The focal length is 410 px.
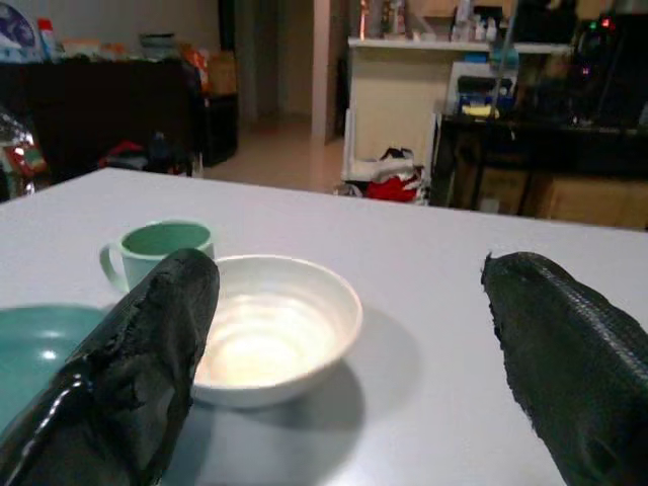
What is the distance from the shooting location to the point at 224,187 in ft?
2.450

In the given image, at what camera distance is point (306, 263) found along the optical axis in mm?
339

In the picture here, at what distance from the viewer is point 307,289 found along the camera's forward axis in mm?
336

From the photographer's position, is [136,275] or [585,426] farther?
[136,275]

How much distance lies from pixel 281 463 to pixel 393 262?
27.5 cm

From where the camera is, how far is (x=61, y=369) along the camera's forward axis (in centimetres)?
5.7

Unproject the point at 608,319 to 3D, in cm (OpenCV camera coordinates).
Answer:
(4.6, 1.3, 6.7)

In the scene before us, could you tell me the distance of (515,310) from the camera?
3.38 inches

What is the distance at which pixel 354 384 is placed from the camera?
306mm

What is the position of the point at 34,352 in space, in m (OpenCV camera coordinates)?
(-0.208, 0.081, 0.300)

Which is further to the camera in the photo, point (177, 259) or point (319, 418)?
point (319, 418)

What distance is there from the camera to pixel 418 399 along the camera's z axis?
0.293m

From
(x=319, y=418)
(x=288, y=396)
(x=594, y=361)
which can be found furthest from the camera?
(x=319, y=418)

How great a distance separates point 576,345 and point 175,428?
7.0 centimetres

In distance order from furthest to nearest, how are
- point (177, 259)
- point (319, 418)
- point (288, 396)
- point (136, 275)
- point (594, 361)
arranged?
point (136, 275)
point (319, 418)
point (288, 396)
point (177, 259)
point (594, 361)

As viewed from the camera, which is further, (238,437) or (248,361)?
(248,361)

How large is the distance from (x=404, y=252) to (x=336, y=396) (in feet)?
0.808

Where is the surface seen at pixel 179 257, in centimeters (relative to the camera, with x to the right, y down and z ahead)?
(-3.1, 0.4, 8.9)

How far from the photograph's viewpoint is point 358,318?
276 millimetres

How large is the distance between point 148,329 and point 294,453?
0.727ft

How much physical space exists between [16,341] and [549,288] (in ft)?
1.165

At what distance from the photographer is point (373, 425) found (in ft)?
0.893

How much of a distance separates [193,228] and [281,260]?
0.302 feet
